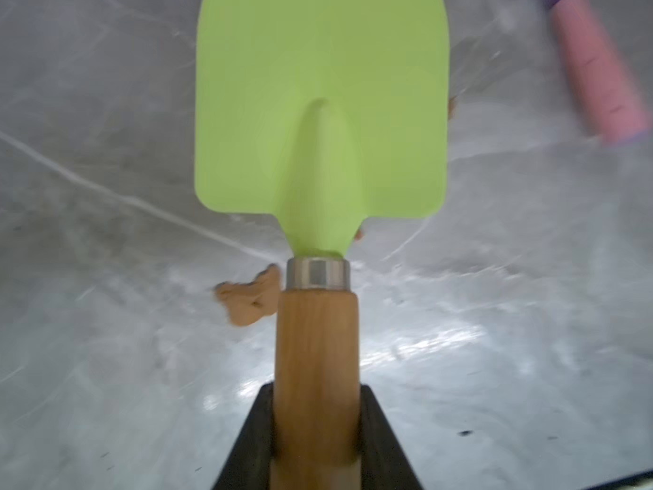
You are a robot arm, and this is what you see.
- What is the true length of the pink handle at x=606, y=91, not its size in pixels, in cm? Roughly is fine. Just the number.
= 10
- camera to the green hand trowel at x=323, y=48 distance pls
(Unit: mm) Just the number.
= 93
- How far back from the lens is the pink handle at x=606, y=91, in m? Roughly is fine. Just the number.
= 0.20
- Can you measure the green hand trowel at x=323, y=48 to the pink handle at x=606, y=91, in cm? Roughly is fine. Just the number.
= 22
